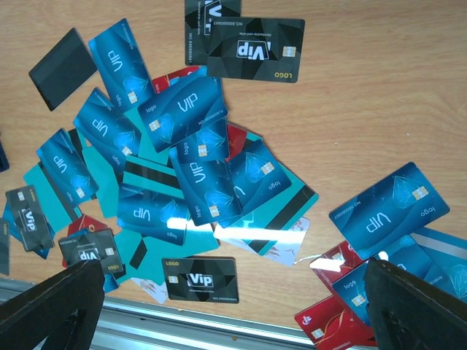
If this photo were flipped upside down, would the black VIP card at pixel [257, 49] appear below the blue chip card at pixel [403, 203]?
yes
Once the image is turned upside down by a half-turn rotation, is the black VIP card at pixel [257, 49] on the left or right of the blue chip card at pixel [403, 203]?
right
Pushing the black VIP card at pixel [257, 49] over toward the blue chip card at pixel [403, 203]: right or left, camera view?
right
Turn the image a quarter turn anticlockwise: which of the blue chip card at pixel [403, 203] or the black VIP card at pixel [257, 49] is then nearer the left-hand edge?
the black VIP card
